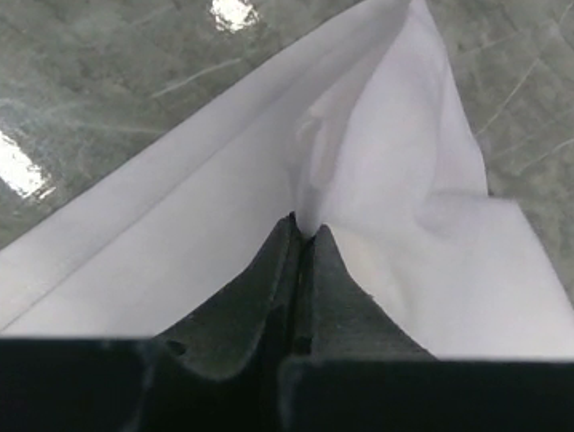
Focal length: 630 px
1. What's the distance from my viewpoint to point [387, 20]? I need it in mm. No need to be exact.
Approximately 202 mm.
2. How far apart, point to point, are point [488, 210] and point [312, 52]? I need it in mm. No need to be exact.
Roughly 88 mm.
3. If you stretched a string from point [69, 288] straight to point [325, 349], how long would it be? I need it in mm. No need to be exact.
About 157 mm, straight-line.
